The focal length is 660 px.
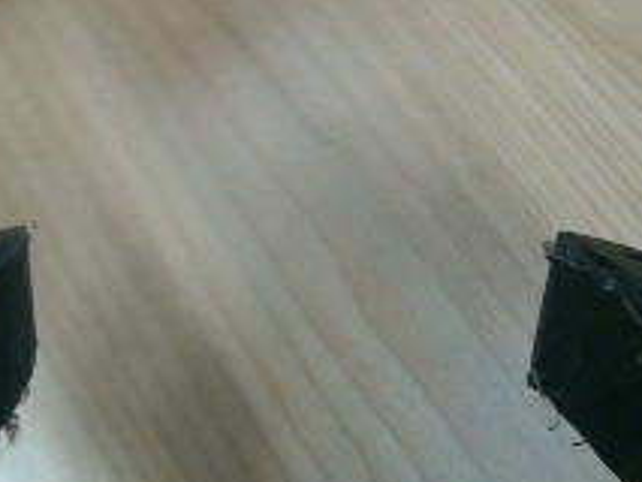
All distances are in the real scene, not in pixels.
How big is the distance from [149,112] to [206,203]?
27 mm

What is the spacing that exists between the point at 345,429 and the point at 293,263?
0.128ft

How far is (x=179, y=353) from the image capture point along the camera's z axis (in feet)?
0.47

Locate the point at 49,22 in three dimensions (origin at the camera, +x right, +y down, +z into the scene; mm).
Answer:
(-68, -55, 155)

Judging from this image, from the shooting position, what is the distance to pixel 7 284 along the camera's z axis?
8.1cm

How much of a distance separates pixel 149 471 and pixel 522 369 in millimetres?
89

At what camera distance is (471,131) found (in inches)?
6.88

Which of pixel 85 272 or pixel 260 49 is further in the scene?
pixel 260 49

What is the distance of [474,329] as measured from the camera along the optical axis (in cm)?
16.2

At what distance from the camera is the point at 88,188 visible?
147 millimetres

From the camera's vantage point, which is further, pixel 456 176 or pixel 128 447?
pixel 456 176

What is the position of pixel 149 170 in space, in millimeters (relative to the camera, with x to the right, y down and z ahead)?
(-41, -17, 152)

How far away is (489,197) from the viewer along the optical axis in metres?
0.17

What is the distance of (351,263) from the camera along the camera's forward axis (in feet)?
0.52

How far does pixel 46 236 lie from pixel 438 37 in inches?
4.45

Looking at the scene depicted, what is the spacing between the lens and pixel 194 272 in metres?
0.15

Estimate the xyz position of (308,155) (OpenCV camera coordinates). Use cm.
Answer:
(-0.3, -2.1, 16.3)

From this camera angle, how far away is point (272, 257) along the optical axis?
15.4 centimetres

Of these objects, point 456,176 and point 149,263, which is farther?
point 456,176

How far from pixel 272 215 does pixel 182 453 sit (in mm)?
58
